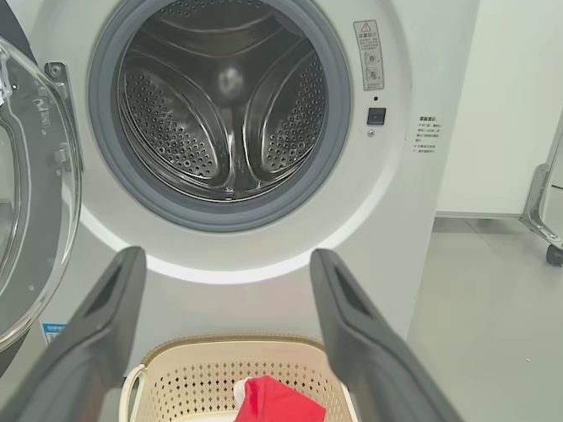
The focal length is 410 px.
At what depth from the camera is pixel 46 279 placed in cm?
37.7

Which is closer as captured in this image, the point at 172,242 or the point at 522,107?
the point at 172,242

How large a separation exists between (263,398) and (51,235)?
33.2cm

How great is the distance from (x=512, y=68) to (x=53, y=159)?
1216 millimetres

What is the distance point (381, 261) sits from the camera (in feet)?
2.01

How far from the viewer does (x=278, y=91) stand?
57.8 centimetres

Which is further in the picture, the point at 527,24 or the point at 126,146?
the point at 527,24

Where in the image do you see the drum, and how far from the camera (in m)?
[221,108], 0.615 m

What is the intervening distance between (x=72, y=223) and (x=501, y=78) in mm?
1207

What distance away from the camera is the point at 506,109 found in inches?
48.86

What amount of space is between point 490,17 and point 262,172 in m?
0.89

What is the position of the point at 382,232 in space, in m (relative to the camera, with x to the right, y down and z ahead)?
(0.140, 0.030, 0.595)

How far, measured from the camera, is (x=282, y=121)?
1.924 feet

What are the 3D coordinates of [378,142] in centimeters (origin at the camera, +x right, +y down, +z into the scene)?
(12.8, -9.2, 57.1)

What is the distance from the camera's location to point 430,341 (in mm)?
951

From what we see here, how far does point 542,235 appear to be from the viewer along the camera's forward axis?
127.6 centimetres

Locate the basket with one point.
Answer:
(192, 385)

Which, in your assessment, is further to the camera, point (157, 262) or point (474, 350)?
point (474, 350)

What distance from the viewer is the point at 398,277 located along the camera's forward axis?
622mm
